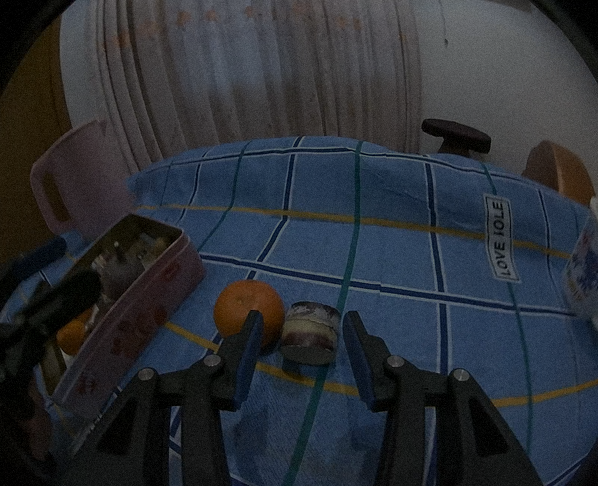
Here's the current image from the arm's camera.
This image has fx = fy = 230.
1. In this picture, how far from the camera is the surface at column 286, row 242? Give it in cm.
22
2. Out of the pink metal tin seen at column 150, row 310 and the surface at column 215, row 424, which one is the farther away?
pink metal tin seen at column 150, row 310
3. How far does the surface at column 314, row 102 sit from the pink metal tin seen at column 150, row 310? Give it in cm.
128
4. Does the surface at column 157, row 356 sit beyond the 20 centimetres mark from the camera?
No
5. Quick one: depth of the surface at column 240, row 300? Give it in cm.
13
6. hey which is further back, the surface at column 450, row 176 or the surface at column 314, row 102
surface at column 314, row 102
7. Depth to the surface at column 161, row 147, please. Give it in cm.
78
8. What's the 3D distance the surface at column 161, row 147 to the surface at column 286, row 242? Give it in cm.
95
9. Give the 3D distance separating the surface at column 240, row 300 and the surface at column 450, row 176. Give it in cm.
22
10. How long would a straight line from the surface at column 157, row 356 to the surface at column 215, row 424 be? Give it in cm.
13
